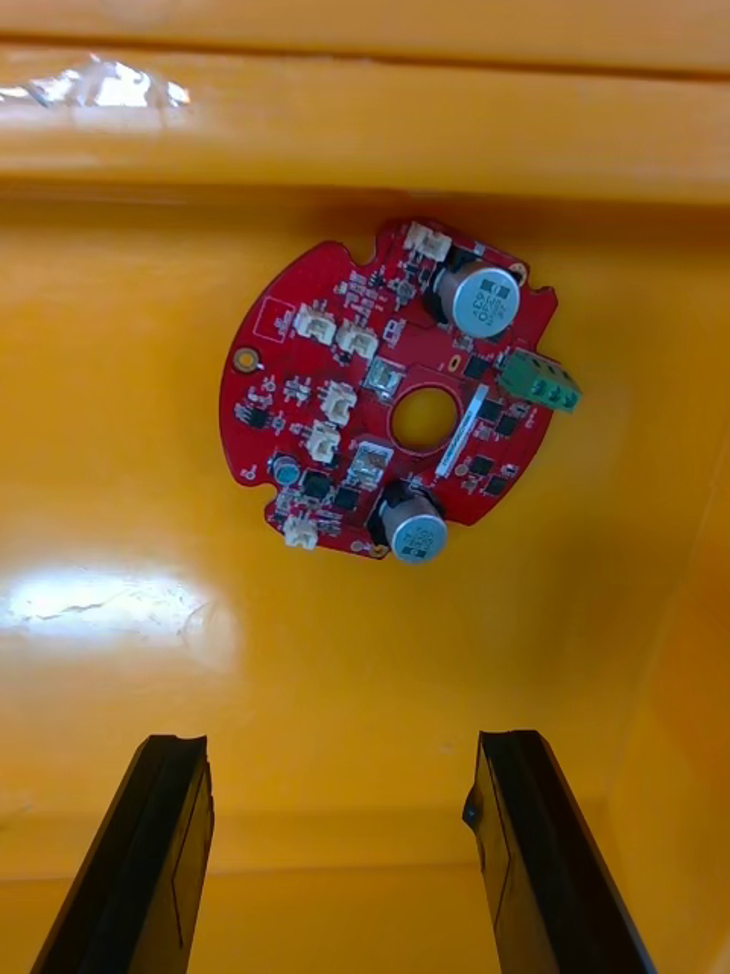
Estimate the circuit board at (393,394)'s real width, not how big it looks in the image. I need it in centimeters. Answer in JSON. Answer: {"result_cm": 9.2}
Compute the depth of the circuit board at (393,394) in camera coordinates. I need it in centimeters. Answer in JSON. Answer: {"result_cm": 15.3}
